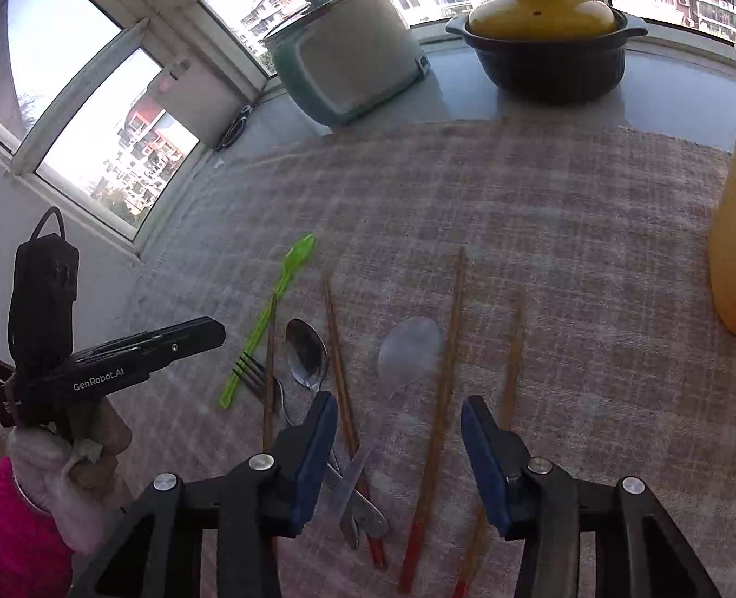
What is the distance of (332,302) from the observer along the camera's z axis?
254 millimetres

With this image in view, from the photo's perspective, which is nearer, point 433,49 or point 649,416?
point 649,416

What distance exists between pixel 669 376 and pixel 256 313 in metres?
0.32

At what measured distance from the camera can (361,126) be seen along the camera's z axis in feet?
1.17

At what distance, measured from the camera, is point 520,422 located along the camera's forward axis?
0.503ft

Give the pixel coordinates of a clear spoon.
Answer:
(410, 348)

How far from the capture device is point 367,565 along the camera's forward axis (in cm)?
15.5

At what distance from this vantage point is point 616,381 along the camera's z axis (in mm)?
134

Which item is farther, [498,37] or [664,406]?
[498,37]

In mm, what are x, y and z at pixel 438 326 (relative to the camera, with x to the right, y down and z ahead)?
(43, 17, 202)

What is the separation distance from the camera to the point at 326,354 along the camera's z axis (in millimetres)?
232

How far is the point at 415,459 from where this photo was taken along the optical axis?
173mm

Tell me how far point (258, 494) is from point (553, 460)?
144mm

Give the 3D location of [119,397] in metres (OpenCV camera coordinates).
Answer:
(-0.405, 0.151, 0.411)

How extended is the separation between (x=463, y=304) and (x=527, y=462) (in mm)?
137

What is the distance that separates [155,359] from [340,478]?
0.13 meters

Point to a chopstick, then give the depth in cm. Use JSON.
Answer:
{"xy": [448, 370], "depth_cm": 18.4}

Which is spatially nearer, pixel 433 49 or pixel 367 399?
pixel 367 399

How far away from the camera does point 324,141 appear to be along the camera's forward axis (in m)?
0.38

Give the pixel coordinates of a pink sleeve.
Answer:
(23, 532)
